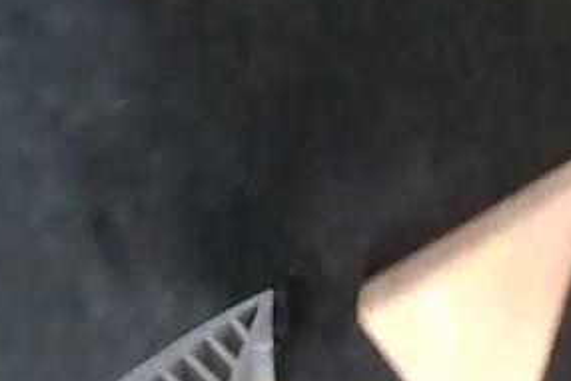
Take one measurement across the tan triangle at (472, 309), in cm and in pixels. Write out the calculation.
Actual size ≈ 2.4 cm
Edges: (372, 279), (555, 334)
Apparent size = √((555 − 372)² + (334 − 279)²) = 191 px
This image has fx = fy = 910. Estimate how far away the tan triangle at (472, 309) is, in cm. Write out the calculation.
Depth = focal length × actual size ÷ apparent size = 910 × 2.4 ÷ 191 = 11.4 cm
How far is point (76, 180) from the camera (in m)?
0.12
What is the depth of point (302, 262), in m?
0.12
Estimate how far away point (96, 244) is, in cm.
11.8
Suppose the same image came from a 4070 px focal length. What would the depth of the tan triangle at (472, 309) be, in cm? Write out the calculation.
Depth = focal length × actual size ÷ apparent size = 4070 × 2.4 ÷ 191 = 51.1 cm
